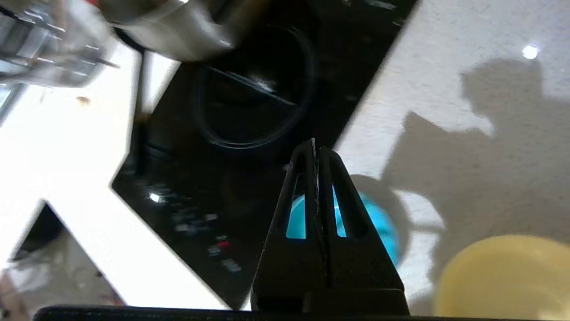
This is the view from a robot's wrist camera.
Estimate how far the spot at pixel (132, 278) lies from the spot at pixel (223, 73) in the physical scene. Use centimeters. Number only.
32.9
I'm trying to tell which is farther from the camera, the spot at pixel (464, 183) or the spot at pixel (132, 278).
spot at pixel (132, 278)
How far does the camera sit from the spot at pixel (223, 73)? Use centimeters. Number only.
42.1
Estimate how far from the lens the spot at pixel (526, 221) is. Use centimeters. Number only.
25.4
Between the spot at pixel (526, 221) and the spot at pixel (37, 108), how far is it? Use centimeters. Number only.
84.3
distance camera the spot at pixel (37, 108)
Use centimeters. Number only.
61.5
